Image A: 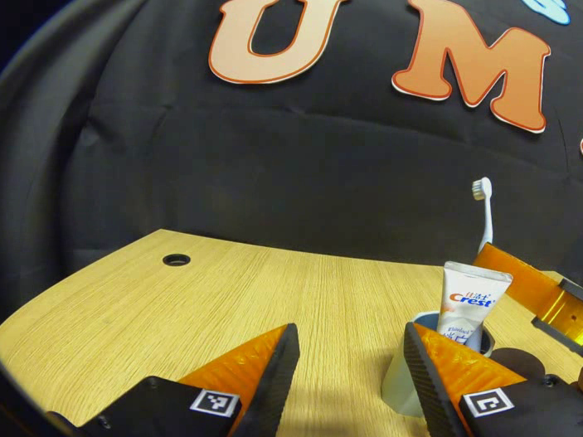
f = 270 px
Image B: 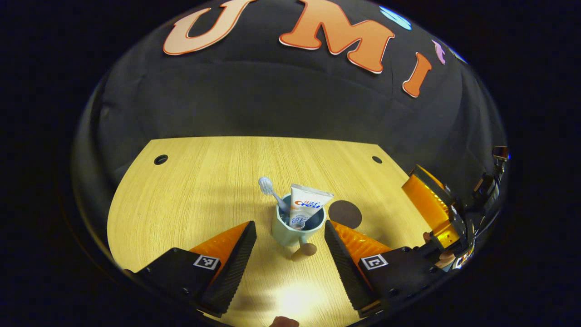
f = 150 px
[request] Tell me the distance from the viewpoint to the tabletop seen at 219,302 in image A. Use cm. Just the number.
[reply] 39.9
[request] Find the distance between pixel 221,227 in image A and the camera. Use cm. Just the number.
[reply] 62.8
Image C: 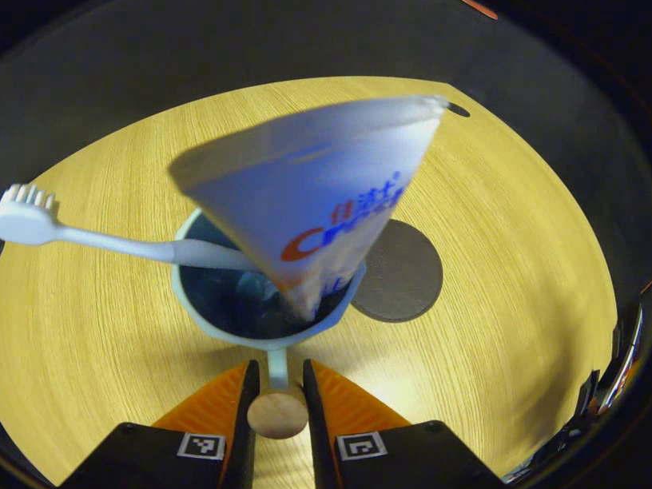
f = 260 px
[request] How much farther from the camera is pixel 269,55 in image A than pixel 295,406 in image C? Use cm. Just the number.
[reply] 39.2
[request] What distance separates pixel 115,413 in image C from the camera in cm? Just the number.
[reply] 12.3
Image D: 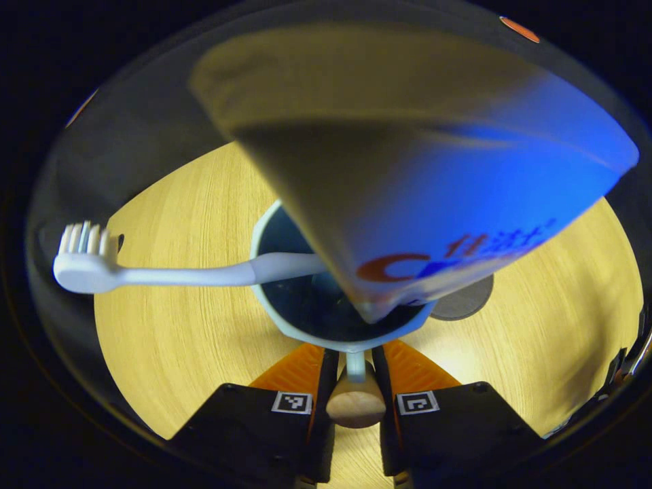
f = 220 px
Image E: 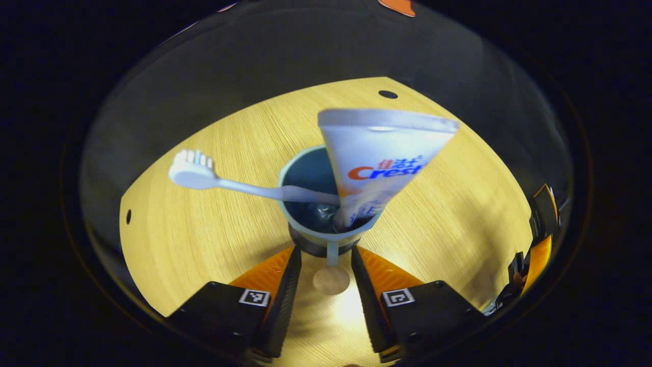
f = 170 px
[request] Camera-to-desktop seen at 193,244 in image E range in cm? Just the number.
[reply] 18.5
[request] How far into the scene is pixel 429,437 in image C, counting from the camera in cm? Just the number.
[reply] 5.5
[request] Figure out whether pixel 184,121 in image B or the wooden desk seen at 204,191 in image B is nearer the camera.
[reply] wooden desk seen at 204,191 in image B
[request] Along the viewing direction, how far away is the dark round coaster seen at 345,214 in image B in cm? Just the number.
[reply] 34.3
